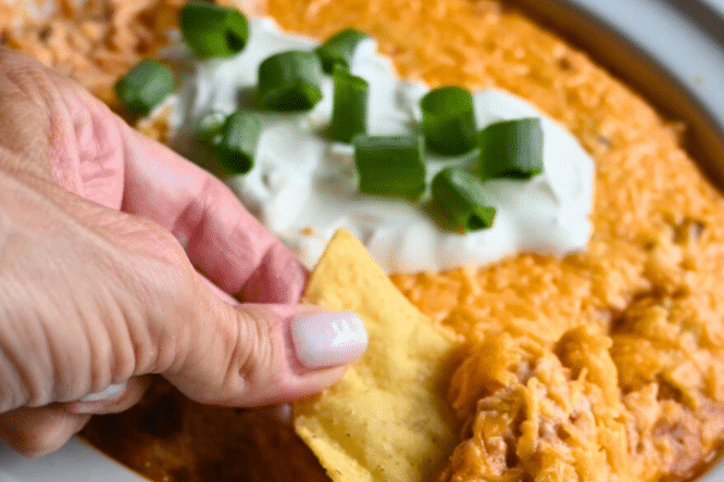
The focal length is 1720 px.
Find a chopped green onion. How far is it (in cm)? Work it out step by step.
Location: (449, 122)
Endpoints: (445, 87), (454, 155)
Apparent span = √((454 − 445)² + (155 − 87)²) = 69 px
Real span ≈ 1.6 cm
Depth = focal length × real span ÷ apparent span = 1720 × 1.6 ÷ 69 = 39.9 cm
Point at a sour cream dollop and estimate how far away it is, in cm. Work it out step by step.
Location: (328, 175)
Endpoints: (175, 108), (589, 231)
Apparent span = √((589 − 175)² + (231 − 108)²) = 432 px
Real span ≈ 9.9 cm
Depth = focal length × real span ÷ apparent span = 1720 × 9.9 ÷ 432 = 39.4 cm
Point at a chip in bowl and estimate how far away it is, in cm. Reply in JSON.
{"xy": [381, 401], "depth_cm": 35.0}
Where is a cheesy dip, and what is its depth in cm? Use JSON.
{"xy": [520, 326], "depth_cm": 36.7}
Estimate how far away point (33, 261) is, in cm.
28.9
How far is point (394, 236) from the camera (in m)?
0.384
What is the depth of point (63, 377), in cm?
30.1
